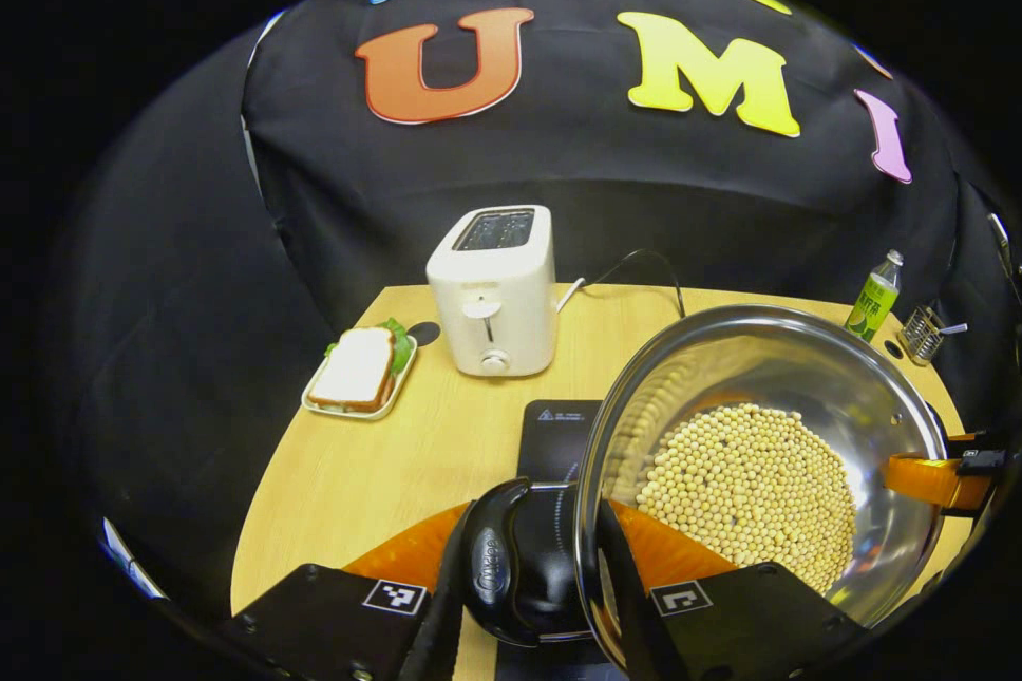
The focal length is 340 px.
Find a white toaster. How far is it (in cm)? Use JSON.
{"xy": [489, 269], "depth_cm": 28.1}
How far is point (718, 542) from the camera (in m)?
0.141
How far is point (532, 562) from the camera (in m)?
0.179
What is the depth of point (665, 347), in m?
0.157
